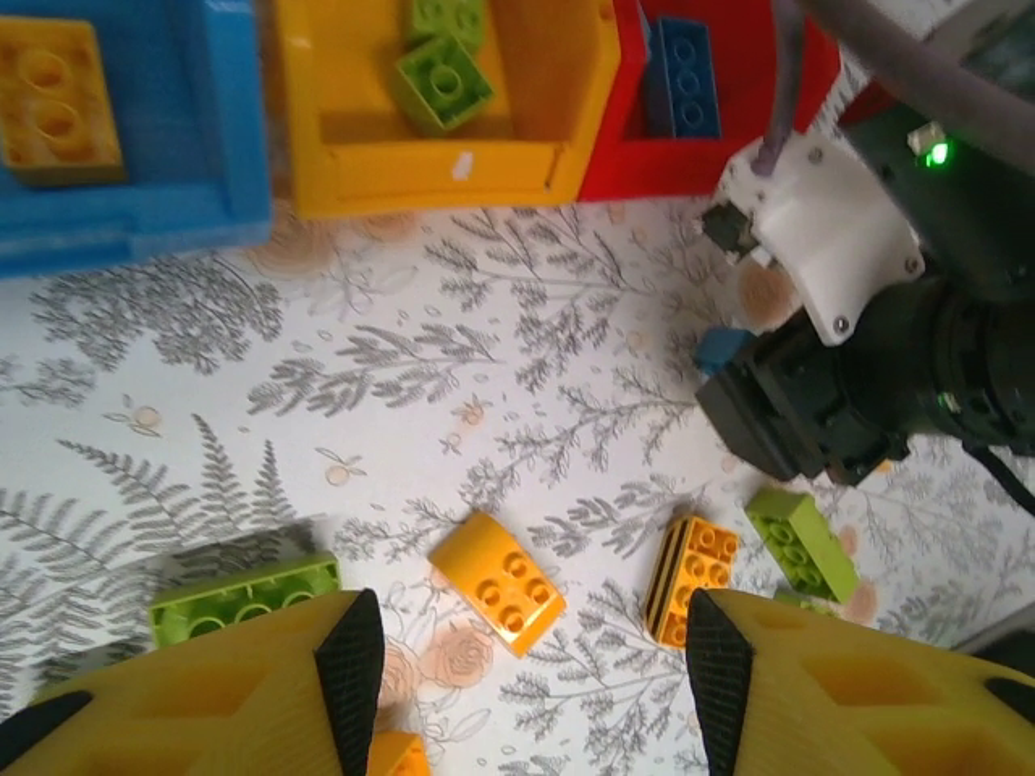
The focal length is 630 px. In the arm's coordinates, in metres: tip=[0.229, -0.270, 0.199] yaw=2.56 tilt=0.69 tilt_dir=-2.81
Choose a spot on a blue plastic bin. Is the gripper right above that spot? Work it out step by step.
Blue plastic bin: at (130, 210)
Going straight down, the gripper lands at: (333, 506)
Gap right in the image ≈ -0.068 m
Gap up in the image ≈ 0.096 m
Image right, in the arm's axes = (cos(yaw), sin(yaw)) = (cos(2.56), sin(2.56)) = (-0.836, 0.549)
Image up, in the arm's axes = (-sin(yaw), cos(yaw)) = (-0.549, -0.836)
Move = gap right × image right + gap up × image up = -0.068 × (-0.836, 0.549) + 0.096 × (-0.549, -0.836) = (0.004, -0.118) m
Target = tip + move = (0.229, -0.270) + (0.004, -0.118) = (0.233, -0.388) m
Length of the move = √(0.004² + (-0.118)²) = 0.118 m
Lined up (within 0.02 m)? 0.118 ≥ 0.02, so no
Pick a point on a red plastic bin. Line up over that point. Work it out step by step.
Red plastic bin: at (663, 167)
Going straight down, the gripper lands at: (333, 506)
Gap right in the image ≈ 0.140 m
Gap up in the image ≈ 0.149 m
Image right, in the arm's axes = (cos(yaw), sin(yaw)) = (cos(2.56), sin(2.56)) = (-0.836, 0.549)
Image up, in the arm's axes = (-sin(yaw), cos(yaw)) = (-0.549, -0.836)
Move = gap right × image right + gap up × image up = 0.140 × (-0.836, 0.549) + 0.149 × (-0.549, -0.836) = (-0.199, -0.048) m
Target = tip + move = (0.229, -0.270) + (-0.199, -0.048) = (0.030, -0.318) m
Length of the move = √((-0.199)² + (-0.048)²) = 0.205 m
Lined up already (within 0.02 m)? 0.205 ≥ 0.02, so no
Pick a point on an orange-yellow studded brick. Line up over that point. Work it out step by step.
Orange-yellow studded brick: at (498, 582)
Going straight down, the gripper lands at: (333, 506)
Gap right in the image ≈ 0.066 m
Gap up in the image ≈ -0.035 m
Image right, in the arm's axes = (cos(yaw), sin(yaw)) = (cos(2.56), sin(2.56)) = (-0.836, 0.549)
Image up, in the arm's axes = (-sin(yaw), cos(yaw)) = (-0.549, -0.836)
Move = gap right × image right + gap up × image up = 0.066 × (-0.836, 0.549) + (-0.035) × (-0.549, -0.836) = (-0.036, 0.065) m
Target = tip + move = (0.229, -0.270) + (-0.036, 0.065) = (0.193, -0.205) m
Length of the move = √((-0.036)² + 0.065²) = 0.074 m
Lined up already (within 0.02 m)? 0.074 ≥ 0.02, so no
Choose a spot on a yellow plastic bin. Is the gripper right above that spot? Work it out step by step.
Yellow plastic bin: at (372, 175)
Going straight down, the gripper lands at: (333, 506)
Gap right in the image ≈ 0.007 m
Gap up in the image ≈ 0.124 m
Image right, in the arm's axes = (cos(yaw), sin(yaw)) = (cos(2.56), sin(2.56)) = (-0.836, 0.549)
Image up, in the arm's axes = (-sin(yaw), cos(yaw)) = (-0.549, -0.836)
Move = gap right × image right + gap up × image up = 0.007 × (-0.836, 0.549) + 0.124 × (-0.549, -0.836) = (-0.074, -0.100) m
Target = tip + move = (0.229, -0.270) + (-0.074, -0.100) = (0.155, -0.370) m
Length of the move = √((-0.074)² + (-0.100)²) = 0.124 m
Lined up (within 0.02 m)? 0.124 ≥ 0.02, so no
